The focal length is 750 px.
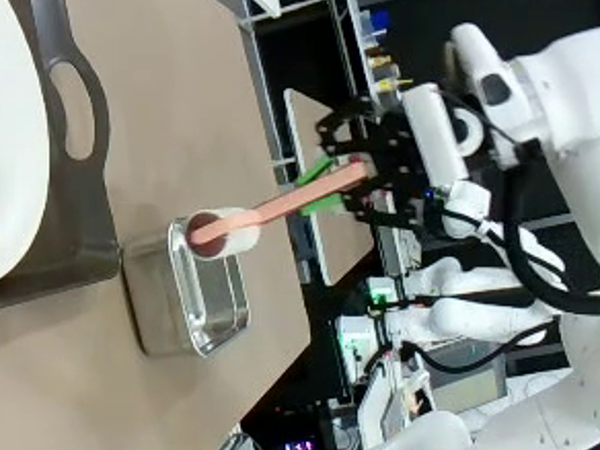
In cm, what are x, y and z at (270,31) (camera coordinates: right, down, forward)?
(-19.8, -138.7, 525.0)

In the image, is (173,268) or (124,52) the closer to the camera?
(173,268)

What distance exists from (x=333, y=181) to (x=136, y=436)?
0.28 m

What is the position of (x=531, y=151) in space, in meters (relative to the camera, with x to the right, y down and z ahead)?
(0.199, -0.065, 0.621)

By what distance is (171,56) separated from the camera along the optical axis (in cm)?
90.1

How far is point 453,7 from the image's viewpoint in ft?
16.20

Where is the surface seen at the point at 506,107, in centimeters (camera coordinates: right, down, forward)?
(16.7, -9.5, 58.7)

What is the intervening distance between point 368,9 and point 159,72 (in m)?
4.47

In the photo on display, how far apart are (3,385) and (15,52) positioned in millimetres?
238

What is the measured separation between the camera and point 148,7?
0.86 metres

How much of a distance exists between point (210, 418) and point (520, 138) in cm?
42.7

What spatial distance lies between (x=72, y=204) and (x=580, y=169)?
43.1 centimetres

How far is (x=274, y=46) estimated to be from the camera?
525.7 centimetres

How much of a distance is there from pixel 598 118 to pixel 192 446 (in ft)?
1.60

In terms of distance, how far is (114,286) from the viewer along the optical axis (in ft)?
2.06

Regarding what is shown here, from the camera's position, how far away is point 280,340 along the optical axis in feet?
3.59

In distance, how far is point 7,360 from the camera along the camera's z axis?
17.99 inches

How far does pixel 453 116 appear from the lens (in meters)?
0.58

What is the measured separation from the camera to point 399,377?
8.722ft
